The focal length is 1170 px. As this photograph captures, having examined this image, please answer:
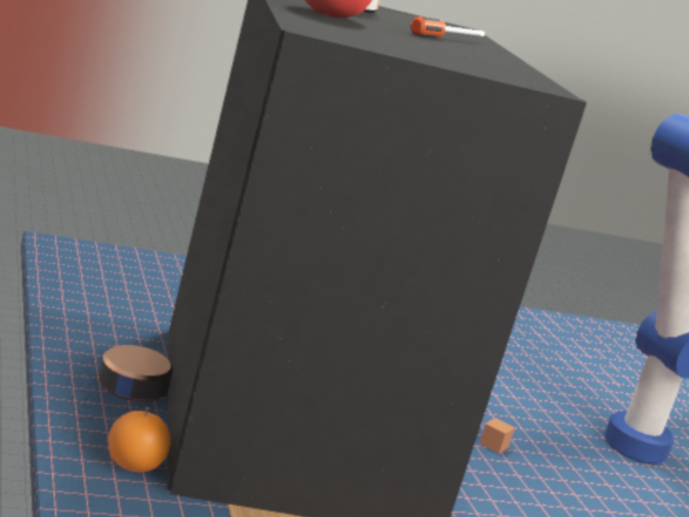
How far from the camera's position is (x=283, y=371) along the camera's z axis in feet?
3.83

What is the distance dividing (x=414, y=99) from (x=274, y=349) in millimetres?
282

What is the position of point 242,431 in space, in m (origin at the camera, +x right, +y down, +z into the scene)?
(-0.103, 0.174, 1.186)

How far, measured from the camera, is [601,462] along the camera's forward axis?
156.0 cm

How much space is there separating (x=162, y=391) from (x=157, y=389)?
0.01 metres

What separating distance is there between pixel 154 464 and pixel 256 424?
0.12 meters

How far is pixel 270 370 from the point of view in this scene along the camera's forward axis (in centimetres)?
116.6

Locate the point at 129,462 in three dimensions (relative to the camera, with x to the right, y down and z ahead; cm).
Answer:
(-22.0, 20.9, 119.9)

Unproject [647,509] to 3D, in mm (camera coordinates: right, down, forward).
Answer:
(369, 307, 1468)

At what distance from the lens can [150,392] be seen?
1368mm

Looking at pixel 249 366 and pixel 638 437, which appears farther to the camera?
pixel 638 437

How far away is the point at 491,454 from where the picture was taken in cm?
149.4

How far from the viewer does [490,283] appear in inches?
45.90

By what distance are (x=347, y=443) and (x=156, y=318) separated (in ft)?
1.61

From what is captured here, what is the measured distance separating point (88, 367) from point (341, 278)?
0.43 metres

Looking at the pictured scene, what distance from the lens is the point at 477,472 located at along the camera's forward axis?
1.44 metres

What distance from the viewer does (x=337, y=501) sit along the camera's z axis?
1229 mm

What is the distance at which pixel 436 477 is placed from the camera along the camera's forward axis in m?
1.24

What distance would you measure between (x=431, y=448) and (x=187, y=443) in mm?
250
